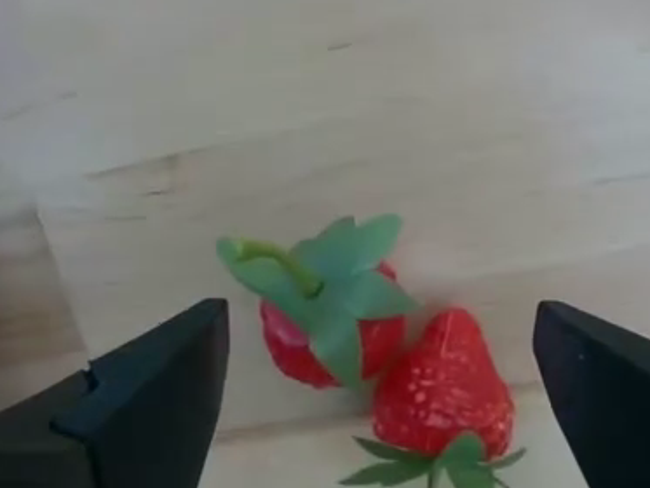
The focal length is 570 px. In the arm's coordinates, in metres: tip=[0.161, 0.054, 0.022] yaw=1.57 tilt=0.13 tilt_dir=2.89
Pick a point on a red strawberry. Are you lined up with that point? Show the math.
Red strawberry: at (384, 332)
Going straight down, the gripper lands at: (383, 317)
Offset right in the picture ≈ 0.001 m
Offset up in the picture ≈ -0.006 m
Picture right, in the arm's axes = (cos(yaw), sin(yaw)) = (cos(1.57), sin(1.57)) = (0.001, 1.000)
Picture up, in the arm's axes = (-sin(yaw), cos(yaw)) = (-1.000, 0.001)
Move = offset right × picture right + offset up × picture up = 0.001 × (0.001, 1.000) + (-0.006) × (-1.000, 0.001) = (0.006, 0.001) m
Target = tip + move = (0.161, 0.054) + (0.006, 0.001) = (0.167, 0.055) m
Distance to move = √(0.006² + 0.001²) = 0.006 m
Lined up (within 0.02 m)? 0.006 < 0.02, so yes
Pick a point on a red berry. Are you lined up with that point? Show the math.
Red berry: at (441, 394)
Going straight down, the gripper lands at: (383, 317)
Offset right in the picture ≈ 0.014 m
Offset up in the picture ≈ -0.019 m
Picture right, in the arm's axes = (cos(yaw), sin(yaw)) = (cos(1.57), sin(1.57)) = (0.001, 1.000)
Picture up, in the arm's axes = (-sin(yaw), cos(yaw)) = (-1.000, 0.001)
Move = offset right × picture right + offset up × picture up = 0.014 × (0.001, 1.000) + (-0.019) × (-1.000, 0.001) = (0.019, 0.014) m
Target = tip + move = (0.161, 0.054) + (0.019, 0.014) = (0.180, 0.068) m
Distance to move = √(0.019² + 0.014²) = 0.024 m
Lined up (within 0.02 m)? 0.024 ≥ 0.02, so no
